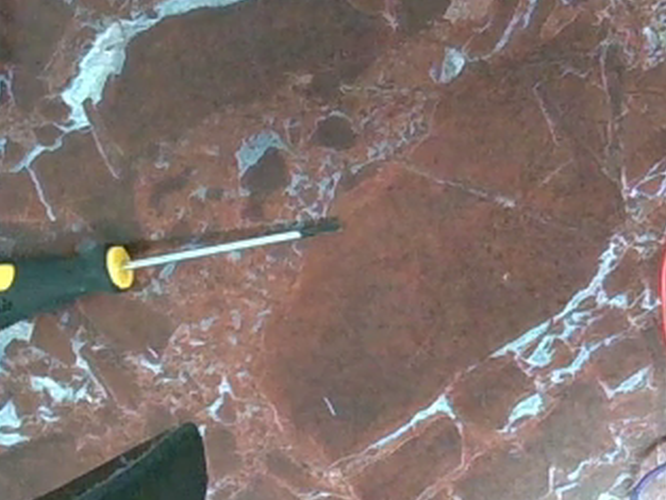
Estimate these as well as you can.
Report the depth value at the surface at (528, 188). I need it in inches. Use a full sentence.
From the lens, the surface at (528, 188) is about 10.2in away.
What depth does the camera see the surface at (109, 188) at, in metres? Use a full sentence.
Looking through the camera, the surface at (109, 188) is about 0.299m away.
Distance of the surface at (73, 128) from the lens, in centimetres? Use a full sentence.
The z-distance from the camera to the surface at (73, 128) is 30.1cm.
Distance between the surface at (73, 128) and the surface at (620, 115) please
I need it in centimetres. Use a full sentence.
The surface at (73, 128) and the surface at (620, 115) are 18.2cm apart.
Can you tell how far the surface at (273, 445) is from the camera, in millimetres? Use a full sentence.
The z-distance from the camera to the surface at (273, 445) is 291mm.
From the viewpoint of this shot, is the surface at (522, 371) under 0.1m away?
no
